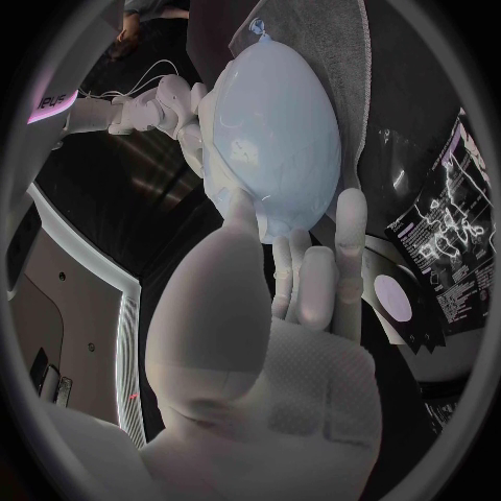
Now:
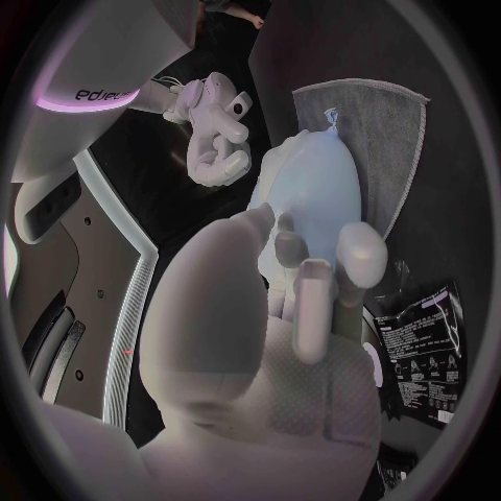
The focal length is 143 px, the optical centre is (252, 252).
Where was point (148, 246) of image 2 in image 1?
[128, 281]
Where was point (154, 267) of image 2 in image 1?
[140, 300]
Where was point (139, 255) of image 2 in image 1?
[121, 293]
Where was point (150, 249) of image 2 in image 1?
[131, 283]
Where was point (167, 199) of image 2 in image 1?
[135, 225]
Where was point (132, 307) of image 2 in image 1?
[126, 347]
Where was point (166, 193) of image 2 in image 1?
[133, 219]
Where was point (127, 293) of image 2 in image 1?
[118, 337]
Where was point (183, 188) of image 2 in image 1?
[148, 207]
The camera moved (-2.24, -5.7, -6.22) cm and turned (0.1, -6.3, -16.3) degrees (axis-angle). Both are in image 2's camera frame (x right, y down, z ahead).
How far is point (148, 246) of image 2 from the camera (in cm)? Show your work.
In image 1: (128, 281)
Lens distortion: too large to triangulate
Depth by eye ≈ 134.1 cm
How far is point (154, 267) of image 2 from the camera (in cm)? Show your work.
In image 1: (140, 300)
Lens distortion: too large to triangulate
Depth by eye ≈ 138.8 cm
